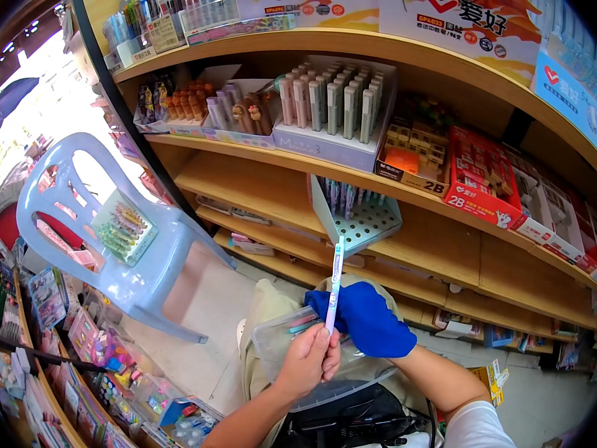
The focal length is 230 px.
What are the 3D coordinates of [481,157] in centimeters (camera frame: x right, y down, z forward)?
(28.6, -10.4, 26.2)

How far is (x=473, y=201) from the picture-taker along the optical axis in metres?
0.246

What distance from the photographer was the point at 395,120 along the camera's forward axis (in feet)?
1.114

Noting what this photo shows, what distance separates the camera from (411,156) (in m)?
0.300

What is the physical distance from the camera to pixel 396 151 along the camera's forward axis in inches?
11.89

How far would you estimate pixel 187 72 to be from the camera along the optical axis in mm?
435

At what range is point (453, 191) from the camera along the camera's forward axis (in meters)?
0.255

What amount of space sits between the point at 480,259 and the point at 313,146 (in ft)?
1.583

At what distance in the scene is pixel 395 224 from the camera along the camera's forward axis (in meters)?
0.450

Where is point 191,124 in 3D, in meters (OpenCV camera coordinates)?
(-0.221, -0.208, 0.410)

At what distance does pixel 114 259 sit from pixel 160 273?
281mm

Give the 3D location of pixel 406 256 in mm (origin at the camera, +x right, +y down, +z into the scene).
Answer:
(233, 70, 453)

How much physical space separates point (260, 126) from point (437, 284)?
629 millimetres

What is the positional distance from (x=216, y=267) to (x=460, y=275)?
1.004 meters

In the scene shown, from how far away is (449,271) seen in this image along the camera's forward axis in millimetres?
417

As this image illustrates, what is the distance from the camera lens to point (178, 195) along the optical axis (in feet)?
2.614

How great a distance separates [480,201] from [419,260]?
232 millimetres
